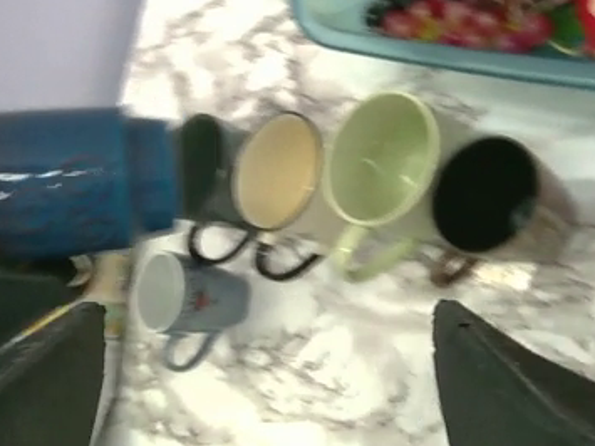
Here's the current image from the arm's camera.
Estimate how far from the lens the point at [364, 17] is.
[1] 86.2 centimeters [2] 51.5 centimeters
2
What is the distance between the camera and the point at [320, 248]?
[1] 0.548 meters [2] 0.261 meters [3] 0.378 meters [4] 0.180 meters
1
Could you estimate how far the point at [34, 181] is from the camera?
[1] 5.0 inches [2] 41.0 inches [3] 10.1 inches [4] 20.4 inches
3
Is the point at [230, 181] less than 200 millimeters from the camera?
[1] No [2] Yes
1
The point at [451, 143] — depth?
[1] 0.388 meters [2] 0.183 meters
1
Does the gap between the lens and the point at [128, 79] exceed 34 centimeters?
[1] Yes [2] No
1
